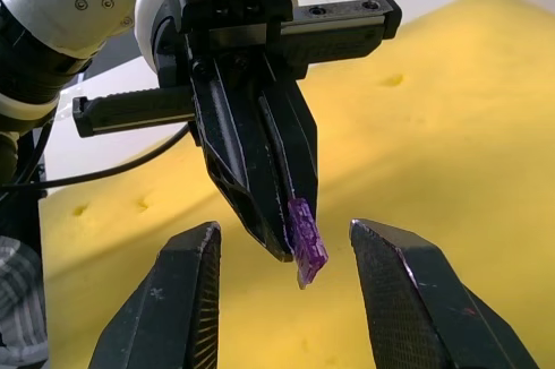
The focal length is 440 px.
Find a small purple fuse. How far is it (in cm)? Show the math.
Pixel: (308, 247)
Edge pixels: (301, 198), (314, 278)
Span in the image = sqrt((314 - 301)^2 + (278 - 198)^2) = 81 px
Physical span ≈ 2.0 cm
Distance from the camera = focal length * physical span / span in the image = 440 * 2.0 / 81 = 10.9 cm
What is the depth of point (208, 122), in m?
0.132
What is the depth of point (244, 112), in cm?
13.2
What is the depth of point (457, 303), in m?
0.065
